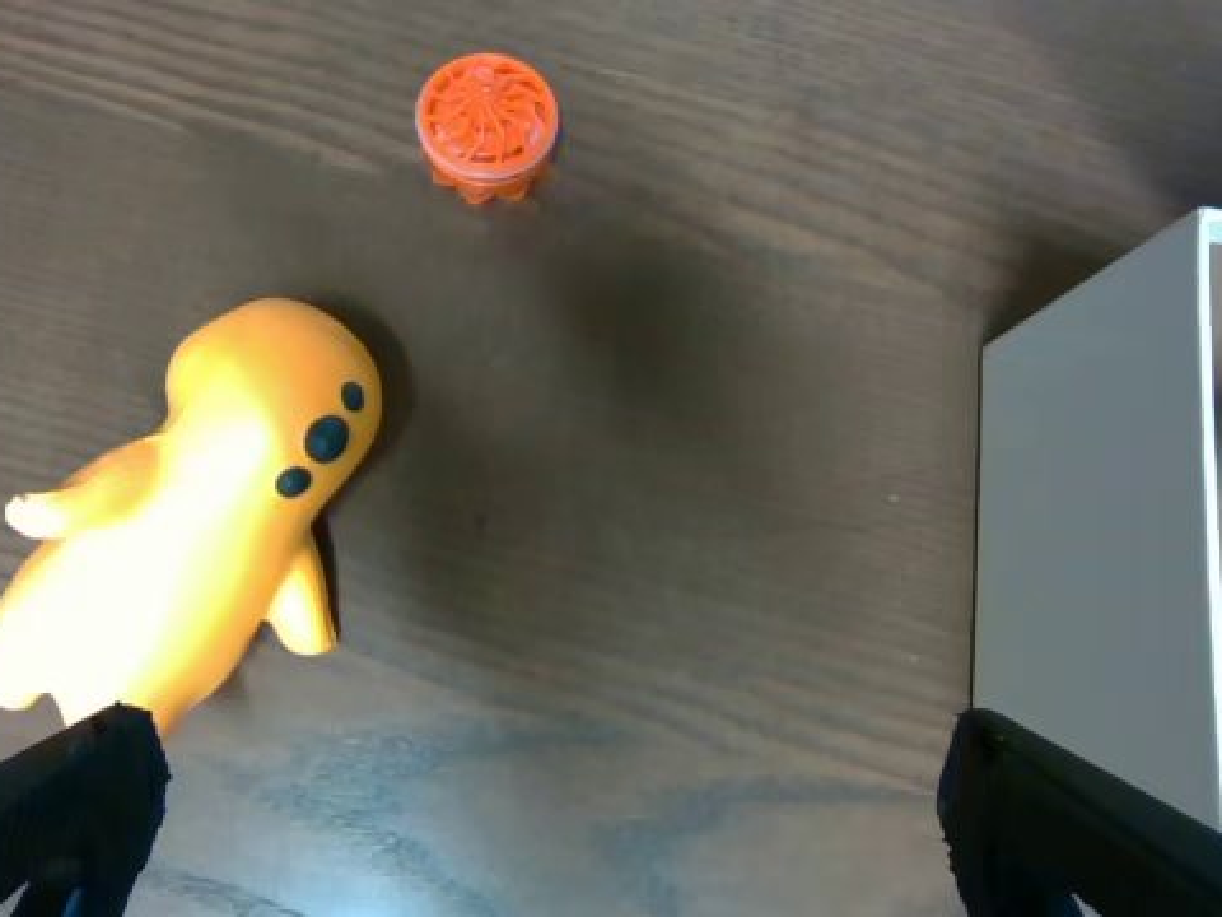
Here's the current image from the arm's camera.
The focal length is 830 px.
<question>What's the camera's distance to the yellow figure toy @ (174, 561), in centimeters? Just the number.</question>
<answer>21.8</answer>
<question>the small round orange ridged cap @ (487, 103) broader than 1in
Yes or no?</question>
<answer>yes</answer>
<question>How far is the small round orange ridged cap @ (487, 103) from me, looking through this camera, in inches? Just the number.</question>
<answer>11.7</answer>
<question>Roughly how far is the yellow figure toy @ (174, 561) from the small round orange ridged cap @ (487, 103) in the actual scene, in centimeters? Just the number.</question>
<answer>19.2</answer>
